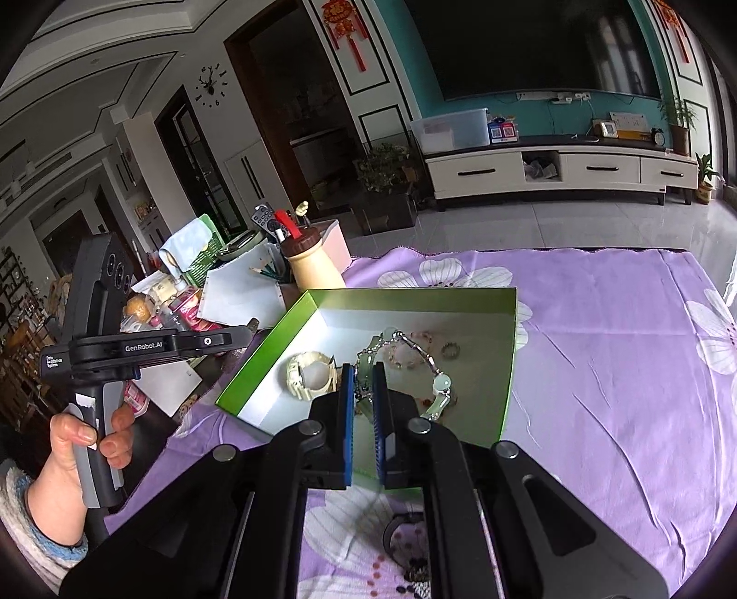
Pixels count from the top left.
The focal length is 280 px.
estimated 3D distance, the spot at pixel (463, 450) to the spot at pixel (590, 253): 455mm.
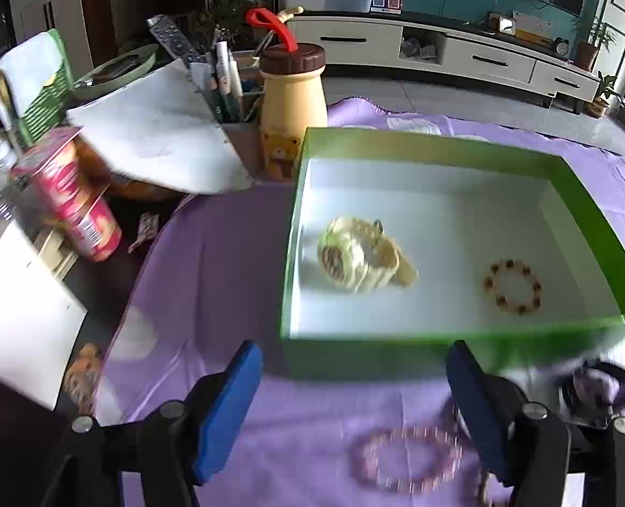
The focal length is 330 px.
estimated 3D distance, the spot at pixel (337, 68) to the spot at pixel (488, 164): 1617mm.
